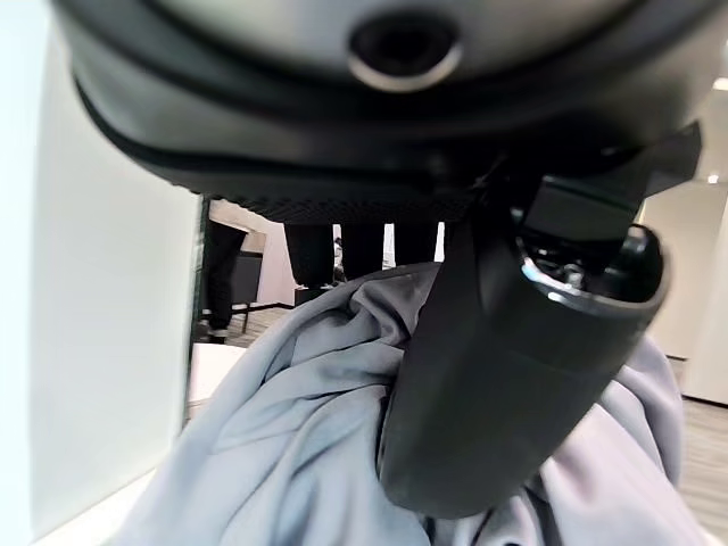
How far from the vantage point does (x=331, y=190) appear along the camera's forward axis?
0.068 metres

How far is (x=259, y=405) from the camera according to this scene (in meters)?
0.096

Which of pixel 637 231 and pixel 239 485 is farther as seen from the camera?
pixel 239 485

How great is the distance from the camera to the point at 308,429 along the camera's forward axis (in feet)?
0.298

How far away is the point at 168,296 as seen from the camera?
21.1 cm

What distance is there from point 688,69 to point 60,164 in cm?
21.7

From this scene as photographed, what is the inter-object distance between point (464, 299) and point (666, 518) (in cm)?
8.2

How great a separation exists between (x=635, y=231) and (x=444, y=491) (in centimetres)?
7.2

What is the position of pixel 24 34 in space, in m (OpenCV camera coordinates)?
(-0.152, -0.108, 0.142)

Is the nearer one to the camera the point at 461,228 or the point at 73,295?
the point at 461,228

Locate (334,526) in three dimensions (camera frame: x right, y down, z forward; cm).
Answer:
(-1.2, 6.3, 9.1)

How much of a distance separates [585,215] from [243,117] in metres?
0.057

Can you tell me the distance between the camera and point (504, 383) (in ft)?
0.210

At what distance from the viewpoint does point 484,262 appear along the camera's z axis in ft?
0.201

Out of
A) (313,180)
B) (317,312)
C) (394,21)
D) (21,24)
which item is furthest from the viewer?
(21,24)

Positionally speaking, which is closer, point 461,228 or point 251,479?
point 461,228

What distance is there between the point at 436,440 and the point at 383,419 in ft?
0.057

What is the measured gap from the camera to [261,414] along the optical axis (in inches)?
3.75

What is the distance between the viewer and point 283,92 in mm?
49

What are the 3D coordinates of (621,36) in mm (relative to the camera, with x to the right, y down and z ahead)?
(30, -31, 43)

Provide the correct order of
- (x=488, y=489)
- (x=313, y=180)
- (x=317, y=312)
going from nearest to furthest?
(x=313, y=180)
(x=488, y=489)
(x=317, y=312)

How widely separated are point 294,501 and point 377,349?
4.5 cm

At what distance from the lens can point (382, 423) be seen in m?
0.091
